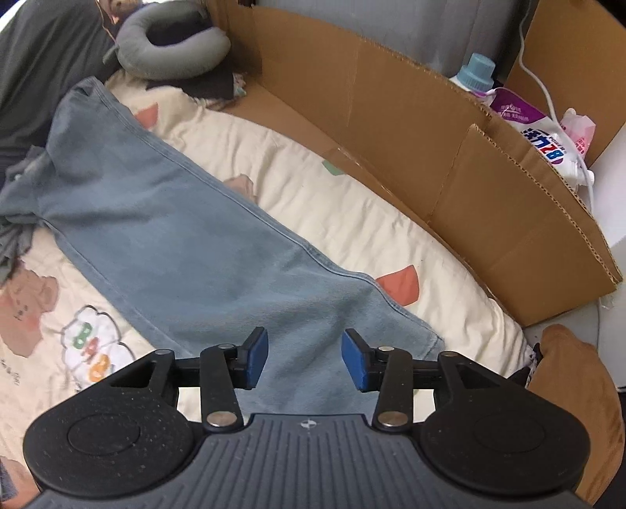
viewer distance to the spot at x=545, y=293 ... 28 centimeters.
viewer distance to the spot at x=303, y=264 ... 39 centimeters.
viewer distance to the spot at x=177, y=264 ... 39 centimeters.
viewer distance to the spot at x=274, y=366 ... 34 centimeters.
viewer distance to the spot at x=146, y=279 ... 37 centimeters.
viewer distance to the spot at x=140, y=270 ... 38 centimeters.
